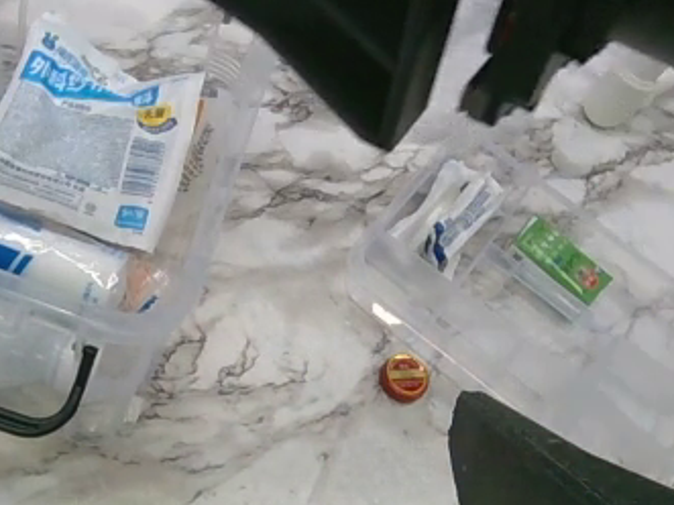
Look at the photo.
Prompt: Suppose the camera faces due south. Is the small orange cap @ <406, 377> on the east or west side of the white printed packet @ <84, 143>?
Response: west

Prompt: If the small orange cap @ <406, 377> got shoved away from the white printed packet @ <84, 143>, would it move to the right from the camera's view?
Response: yes

